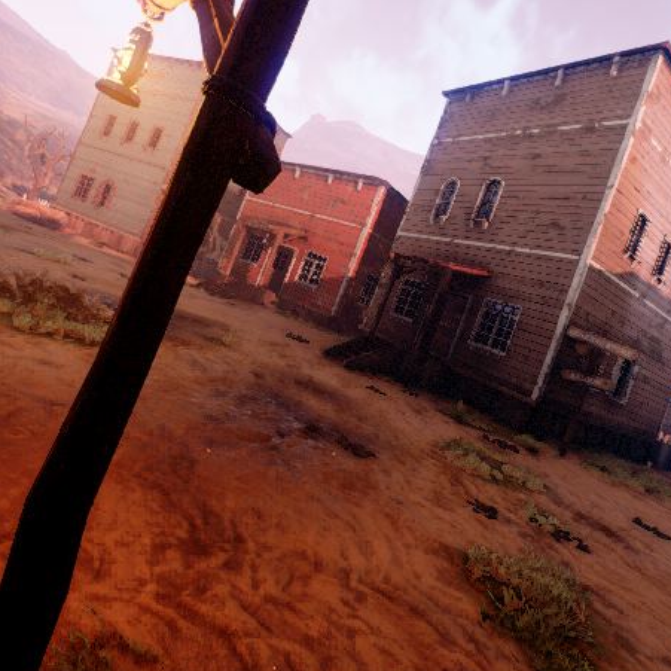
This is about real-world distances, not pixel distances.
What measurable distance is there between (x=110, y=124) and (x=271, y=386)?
26.5 m

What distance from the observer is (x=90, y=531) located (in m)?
2.92

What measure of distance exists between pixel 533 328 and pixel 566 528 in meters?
7.66

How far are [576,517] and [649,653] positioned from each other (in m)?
3.42

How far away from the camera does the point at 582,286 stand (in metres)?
12.4

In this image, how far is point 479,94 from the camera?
55.5 feet

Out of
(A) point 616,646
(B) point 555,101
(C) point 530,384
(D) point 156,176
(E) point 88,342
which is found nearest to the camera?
(A) point 616,646

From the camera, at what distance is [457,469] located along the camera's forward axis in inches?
289

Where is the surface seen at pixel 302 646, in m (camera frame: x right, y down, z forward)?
(-0.16, 1.59, 2.69)

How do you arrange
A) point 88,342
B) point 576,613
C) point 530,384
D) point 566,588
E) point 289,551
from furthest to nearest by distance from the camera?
point 530,384
point 88,342
point 566,588
point 576,613
point 289,551

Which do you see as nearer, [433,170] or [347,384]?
[347,384]

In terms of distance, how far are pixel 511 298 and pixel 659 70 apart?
292 inches

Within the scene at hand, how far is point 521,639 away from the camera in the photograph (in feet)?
11.5

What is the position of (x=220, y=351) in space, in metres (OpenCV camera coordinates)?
(-2.10, 0.25, 9.01)

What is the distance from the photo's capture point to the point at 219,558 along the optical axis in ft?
10.2

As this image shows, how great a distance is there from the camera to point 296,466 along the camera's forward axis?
5063 mm

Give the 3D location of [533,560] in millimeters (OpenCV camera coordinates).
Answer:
(2001, 2220, 4996)

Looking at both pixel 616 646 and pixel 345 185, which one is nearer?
pixel 616 646

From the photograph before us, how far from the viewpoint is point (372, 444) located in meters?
6.97

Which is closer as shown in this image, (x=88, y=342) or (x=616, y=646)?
(x=616, y=646)

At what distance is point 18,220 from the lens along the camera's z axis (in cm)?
2120

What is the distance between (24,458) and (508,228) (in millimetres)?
14012

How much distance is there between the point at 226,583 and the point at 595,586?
394cm
